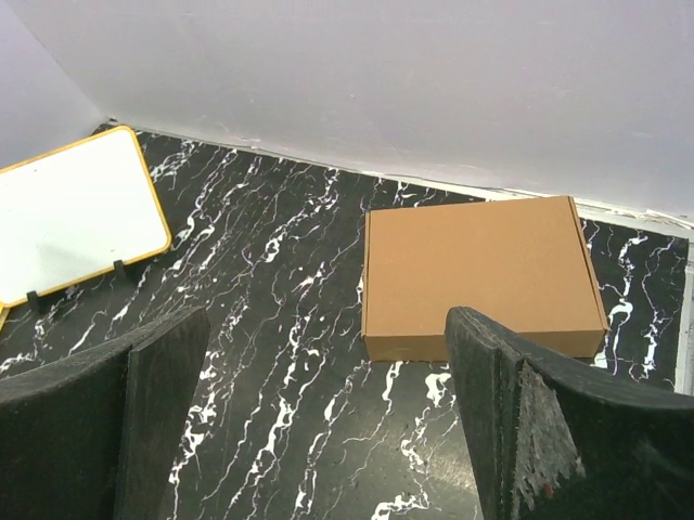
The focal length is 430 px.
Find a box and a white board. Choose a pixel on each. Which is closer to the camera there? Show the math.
Box: pixel (510, 259), depth ≈ 50.1 cm
White board: pixel (80, 210), depth ≈ 67.5 cm
Depths: 50.1 < 67.5
Closer: box
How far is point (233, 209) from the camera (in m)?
0.721
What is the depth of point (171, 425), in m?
0.122
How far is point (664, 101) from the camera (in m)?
0.449
